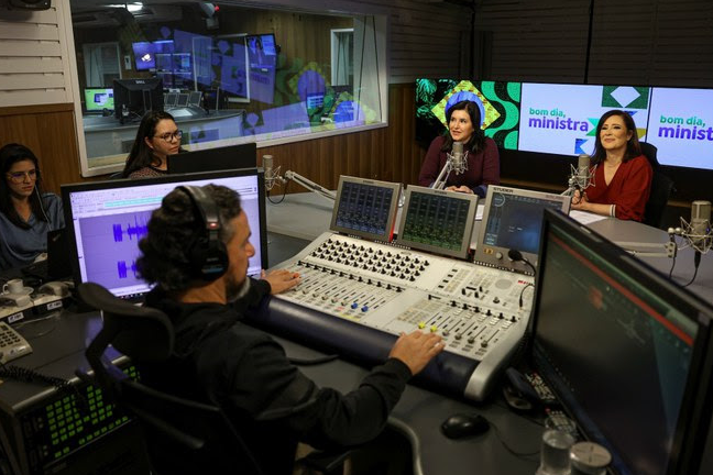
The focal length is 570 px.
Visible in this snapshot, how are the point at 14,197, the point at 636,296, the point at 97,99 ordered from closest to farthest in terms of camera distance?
the point at 636,296, the point at 14,197, the point at 97,99

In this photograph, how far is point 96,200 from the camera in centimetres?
175

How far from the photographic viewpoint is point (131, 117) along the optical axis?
13.8ft

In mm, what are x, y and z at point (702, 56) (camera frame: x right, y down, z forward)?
(3849, -2014, 6233)

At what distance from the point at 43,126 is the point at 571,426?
11.5 ft

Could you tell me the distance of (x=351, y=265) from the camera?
6.46ft

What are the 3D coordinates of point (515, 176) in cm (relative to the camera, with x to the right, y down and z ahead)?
(187, -72, 664)

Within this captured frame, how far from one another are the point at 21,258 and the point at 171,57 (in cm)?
257

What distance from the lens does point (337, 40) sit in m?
6.33

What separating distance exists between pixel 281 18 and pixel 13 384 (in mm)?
4806

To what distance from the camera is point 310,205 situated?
318cm

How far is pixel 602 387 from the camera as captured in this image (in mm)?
1073

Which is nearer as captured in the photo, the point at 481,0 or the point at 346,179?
the point at 346,179

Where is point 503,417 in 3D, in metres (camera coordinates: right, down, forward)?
(0.34, 0.41, 1.31)

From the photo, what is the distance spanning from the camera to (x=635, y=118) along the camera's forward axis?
539 centimetres

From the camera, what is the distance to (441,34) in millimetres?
7320

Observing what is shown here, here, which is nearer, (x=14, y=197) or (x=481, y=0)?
(x=14, y=197)

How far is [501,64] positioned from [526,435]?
23.6 feet

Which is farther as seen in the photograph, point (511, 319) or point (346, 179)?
point (346, 179)

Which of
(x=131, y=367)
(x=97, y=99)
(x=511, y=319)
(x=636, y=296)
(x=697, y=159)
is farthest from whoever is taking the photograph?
(x=697, y=159)

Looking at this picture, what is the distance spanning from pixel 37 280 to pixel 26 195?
992mm

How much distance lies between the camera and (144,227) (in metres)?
1.86

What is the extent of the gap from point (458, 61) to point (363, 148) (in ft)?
7.69
